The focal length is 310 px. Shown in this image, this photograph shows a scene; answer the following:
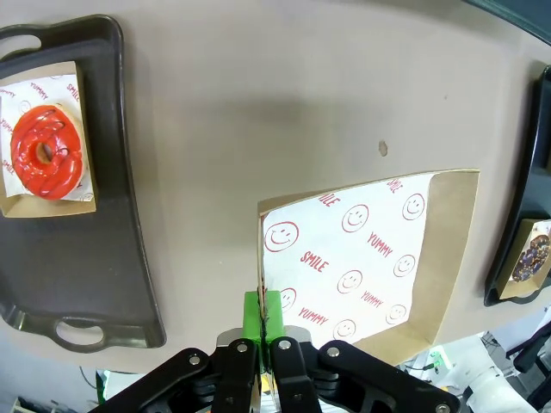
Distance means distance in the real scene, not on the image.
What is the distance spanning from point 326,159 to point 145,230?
0.677 feet

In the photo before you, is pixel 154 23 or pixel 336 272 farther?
pixel 154 23

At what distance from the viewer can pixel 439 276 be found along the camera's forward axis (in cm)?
19.2

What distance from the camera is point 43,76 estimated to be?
0.22 metres

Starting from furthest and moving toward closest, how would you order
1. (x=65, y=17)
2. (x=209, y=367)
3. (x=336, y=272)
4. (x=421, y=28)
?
(x=421, y=28)
(x=65, y=17)
(x=336, y=272)
(x=209, y=367)

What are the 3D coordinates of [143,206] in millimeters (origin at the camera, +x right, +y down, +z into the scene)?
(-137, -4, 308)

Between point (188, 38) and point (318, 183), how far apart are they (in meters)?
0.19

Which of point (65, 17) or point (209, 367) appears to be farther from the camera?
point (65, 17)

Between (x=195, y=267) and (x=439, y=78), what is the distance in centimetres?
34.6

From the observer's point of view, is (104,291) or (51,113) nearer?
(51,113)

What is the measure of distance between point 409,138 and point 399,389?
0.29m

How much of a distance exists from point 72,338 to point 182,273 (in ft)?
0.74

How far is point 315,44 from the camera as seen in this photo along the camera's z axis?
260mm

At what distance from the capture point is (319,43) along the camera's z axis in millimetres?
259

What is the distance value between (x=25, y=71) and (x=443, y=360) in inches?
38.37

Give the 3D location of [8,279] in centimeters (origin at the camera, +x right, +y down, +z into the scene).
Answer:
(-38.7, 10.0, 32.5)

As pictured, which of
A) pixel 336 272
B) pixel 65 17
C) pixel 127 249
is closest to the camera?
pixel 336 272

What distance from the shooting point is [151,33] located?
0.24m

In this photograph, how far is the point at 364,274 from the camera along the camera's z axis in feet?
0.60

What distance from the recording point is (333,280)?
17.4 centimetres

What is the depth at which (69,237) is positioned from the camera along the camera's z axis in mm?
310

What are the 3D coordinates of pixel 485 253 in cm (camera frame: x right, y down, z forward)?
(32.2, 6.5, 39.6)

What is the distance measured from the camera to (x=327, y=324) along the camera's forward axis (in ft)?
0.61
